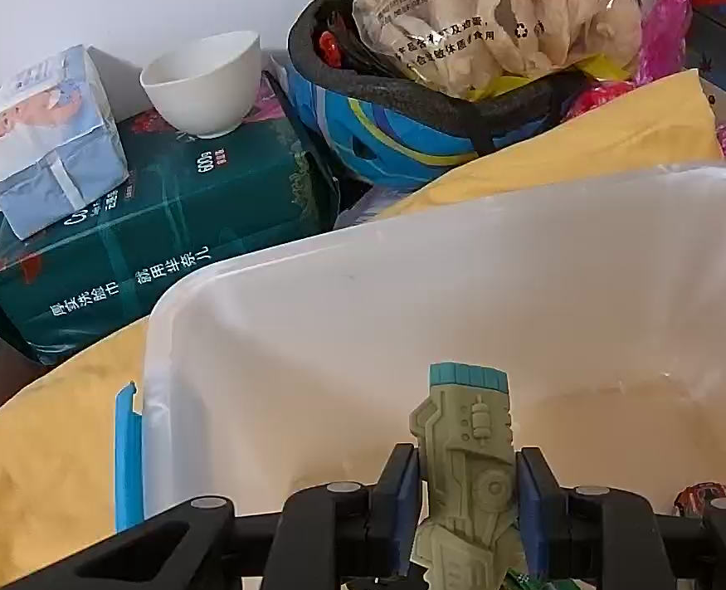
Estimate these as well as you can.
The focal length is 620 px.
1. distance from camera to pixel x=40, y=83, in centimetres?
Approximately 40.3 cm
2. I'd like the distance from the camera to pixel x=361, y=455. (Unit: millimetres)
Approximately 323 mm
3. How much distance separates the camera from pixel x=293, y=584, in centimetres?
Approximately 7.3 cm
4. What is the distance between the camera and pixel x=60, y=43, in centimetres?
Approximately 48.7 cm
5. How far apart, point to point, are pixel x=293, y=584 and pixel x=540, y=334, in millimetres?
Approximately 243 mm
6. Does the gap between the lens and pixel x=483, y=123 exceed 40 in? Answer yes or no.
No
